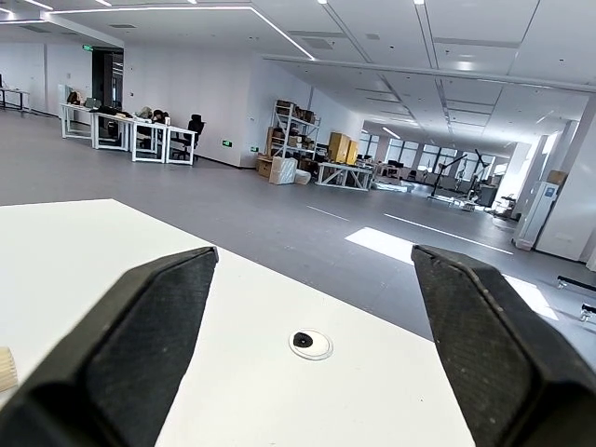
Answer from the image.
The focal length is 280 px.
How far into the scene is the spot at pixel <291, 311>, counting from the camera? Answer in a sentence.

The spot at pixel <291, 311> appears at a camera distance of 421 mm.

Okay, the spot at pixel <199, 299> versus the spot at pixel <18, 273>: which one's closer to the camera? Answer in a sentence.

In the comparison between the spot at pixel <199, 299> and the spot at pixel <18, 273>, the closer to the camera is the spot at pixel <199, 299>.

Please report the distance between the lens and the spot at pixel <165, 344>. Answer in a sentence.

From the viewpoint of this photo, the spot at pixel <165, 344> is 72 mm away.

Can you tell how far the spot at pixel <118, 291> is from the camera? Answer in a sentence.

The image puts the spot at pixel <118, 291> at a depth of 64 mm.

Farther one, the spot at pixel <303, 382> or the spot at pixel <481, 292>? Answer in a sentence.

Comparing the spot at pixel <303, 382> with the spot at pixel <481, 292>, the object at greater depth is the spot at pixel <303, 382>.

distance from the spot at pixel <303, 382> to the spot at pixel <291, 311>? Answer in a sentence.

Between the spot at pixel <303, 382> and the spot at pixel <291, 311>, the distance is 128 mm.

